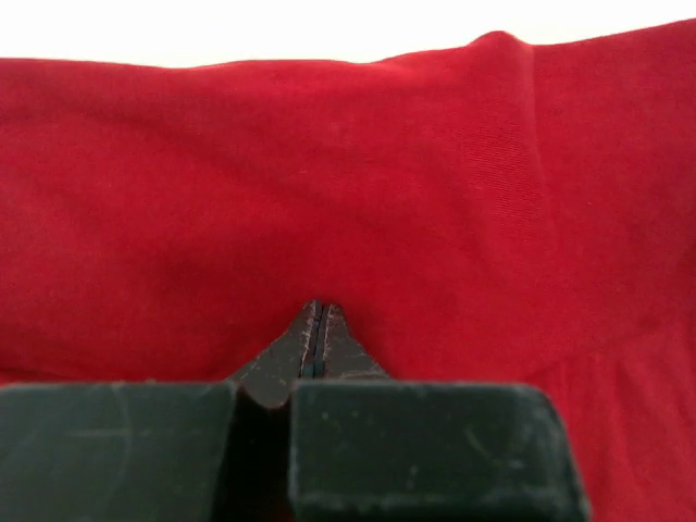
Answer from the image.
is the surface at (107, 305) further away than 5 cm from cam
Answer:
yes
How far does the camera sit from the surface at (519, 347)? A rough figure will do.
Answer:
0.16 m
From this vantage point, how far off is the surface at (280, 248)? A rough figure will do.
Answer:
0.14 m
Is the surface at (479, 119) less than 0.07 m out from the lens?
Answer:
no
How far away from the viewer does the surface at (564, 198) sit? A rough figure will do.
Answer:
0.16 m
